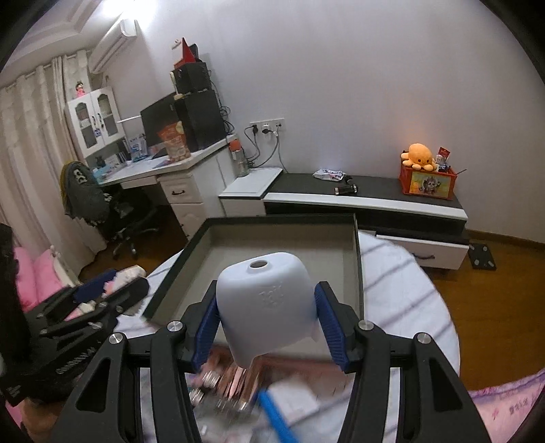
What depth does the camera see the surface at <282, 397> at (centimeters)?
About 16.9 centimeters from the camera.
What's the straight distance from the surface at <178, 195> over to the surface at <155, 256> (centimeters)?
About 74.9 centimeters.
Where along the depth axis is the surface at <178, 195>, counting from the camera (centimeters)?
Looks like 119.3 centimeters.
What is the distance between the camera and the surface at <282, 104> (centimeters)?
I'd say 113.0 centimeters.
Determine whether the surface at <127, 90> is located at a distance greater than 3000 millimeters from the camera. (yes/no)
no
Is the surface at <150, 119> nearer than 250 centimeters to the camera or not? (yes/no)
yes
